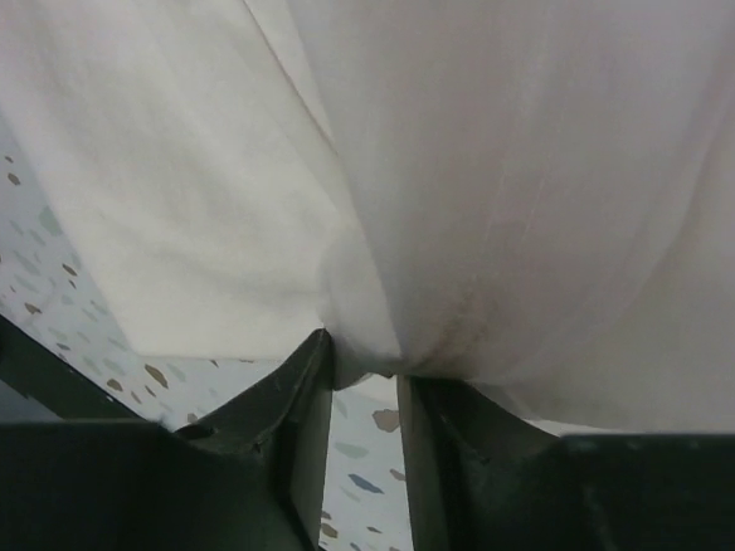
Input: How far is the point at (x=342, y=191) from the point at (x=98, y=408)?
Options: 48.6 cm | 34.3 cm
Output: 34.3 cm
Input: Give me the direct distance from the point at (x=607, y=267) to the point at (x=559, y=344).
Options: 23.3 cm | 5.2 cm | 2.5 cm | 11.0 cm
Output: 2.5 cm
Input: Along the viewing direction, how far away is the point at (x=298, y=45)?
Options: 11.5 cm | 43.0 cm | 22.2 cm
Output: 11.5 cm
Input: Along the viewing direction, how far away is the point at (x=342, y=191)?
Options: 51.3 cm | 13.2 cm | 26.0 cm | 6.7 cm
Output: 13.2 cm
